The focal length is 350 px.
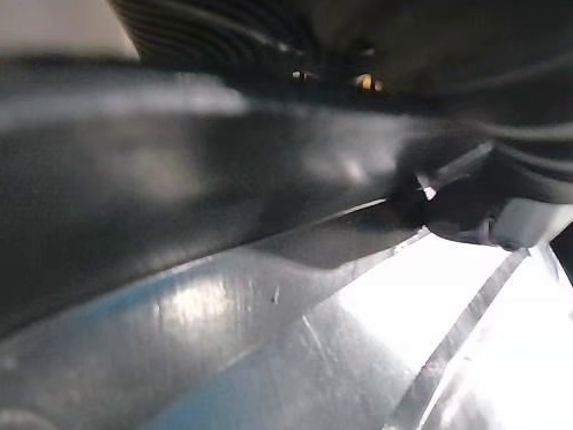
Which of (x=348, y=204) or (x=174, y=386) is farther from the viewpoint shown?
(x=348, y=204)

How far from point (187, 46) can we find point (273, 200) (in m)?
0.04

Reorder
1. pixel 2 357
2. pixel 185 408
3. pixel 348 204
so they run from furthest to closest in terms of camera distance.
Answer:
pixel 348 204 > pixel 185 408 > pixel 2 357

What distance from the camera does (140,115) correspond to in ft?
0.17

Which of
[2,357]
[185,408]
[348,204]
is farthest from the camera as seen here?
[348,204]

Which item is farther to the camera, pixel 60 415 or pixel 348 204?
pixel 348 204

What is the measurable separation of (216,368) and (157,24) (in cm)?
7.4

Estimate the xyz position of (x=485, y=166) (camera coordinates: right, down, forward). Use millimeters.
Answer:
(52, -12, 91)

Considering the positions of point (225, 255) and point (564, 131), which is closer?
point (564, 131)

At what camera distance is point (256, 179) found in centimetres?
7.2

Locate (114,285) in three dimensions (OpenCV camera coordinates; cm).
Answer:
(-3.1, 1.3, 6.3)

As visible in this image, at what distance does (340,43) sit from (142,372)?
0.07 meters

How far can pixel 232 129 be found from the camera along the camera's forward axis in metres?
0.06

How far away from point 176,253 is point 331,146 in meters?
0.04

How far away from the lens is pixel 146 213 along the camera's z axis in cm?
6.2

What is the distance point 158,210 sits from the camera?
0.06 meters

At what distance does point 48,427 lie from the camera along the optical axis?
6.4 cm

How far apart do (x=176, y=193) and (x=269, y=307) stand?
4.4cm

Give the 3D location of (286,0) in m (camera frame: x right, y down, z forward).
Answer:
(0.000, -0.036, 0.063)

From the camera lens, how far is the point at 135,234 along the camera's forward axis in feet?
0.21

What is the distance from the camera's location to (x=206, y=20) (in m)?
0.07

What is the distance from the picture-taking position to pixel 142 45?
0.08 m
